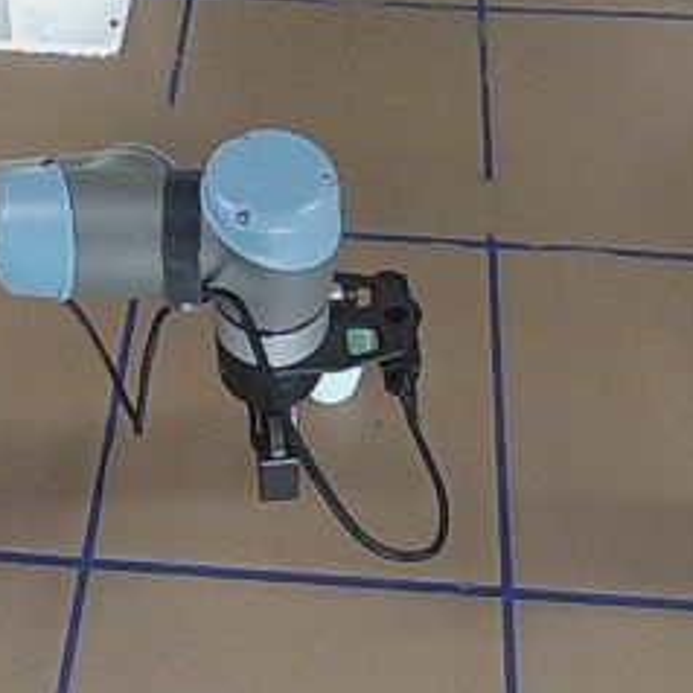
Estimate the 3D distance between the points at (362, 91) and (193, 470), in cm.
55.8
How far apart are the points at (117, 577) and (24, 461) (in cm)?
15.9
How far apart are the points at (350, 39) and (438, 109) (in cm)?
16.8
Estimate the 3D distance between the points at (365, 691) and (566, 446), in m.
0.320
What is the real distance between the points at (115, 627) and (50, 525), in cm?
12.1
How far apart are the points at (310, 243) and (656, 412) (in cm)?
67.5
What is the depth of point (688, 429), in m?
1.107
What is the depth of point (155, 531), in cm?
104.2
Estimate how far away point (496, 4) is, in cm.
147.1
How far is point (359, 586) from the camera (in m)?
1.010
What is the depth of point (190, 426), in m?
1.104
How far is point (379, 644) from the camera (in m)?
0.983
